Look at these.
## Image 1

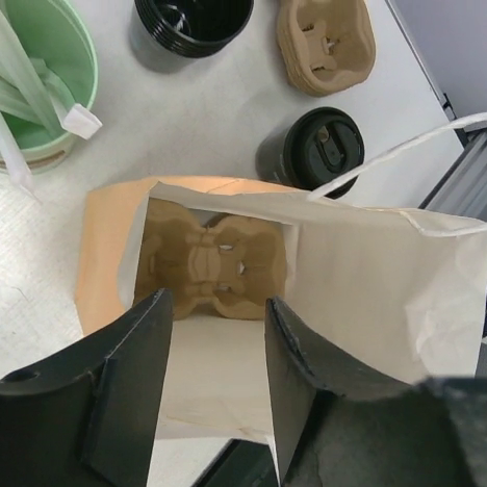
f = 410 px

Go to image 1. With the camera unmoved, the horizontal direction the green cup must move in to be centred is right.
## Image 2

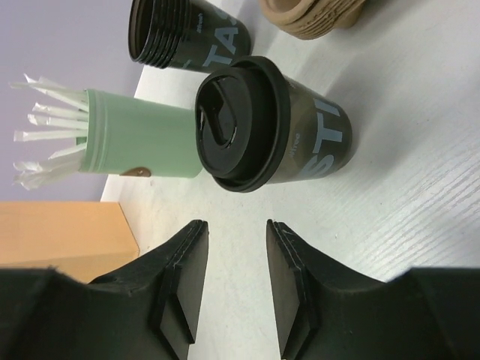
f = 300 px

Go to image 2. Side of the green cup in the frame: left.
